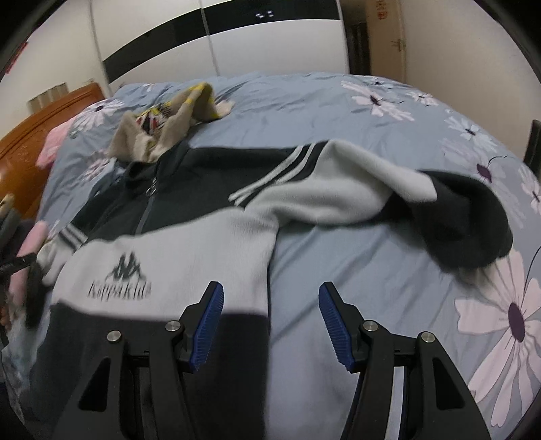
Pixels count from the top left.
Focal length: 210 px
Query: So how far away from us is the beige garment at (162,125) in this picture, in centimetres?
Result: around 44.3cm
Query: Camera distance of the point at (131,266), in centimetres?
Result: around 22.4cm
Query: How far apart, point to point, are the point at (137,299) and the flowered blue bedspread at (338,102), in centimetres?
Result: around 57.1cm
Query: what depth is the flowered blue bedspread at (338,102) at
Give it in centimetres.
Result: around 43.3cm
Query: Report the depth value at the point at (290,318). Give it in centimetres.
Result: around 16.2cm
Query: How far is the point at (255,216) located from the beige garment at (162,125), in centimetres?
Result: around 43.8cm
